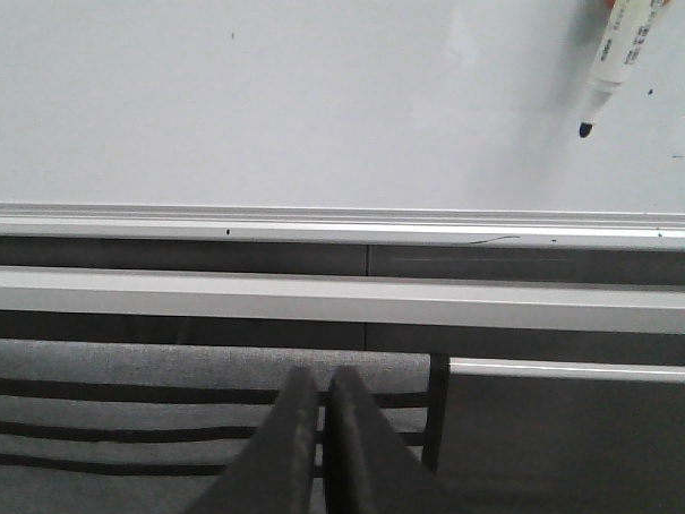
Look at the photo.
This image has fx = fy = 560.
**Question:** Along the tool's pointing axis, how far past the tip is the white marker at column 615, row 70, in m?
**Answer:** 0.125 m

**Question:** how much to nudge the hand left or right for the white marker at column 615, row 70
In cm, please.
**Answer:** 11.3 cm right

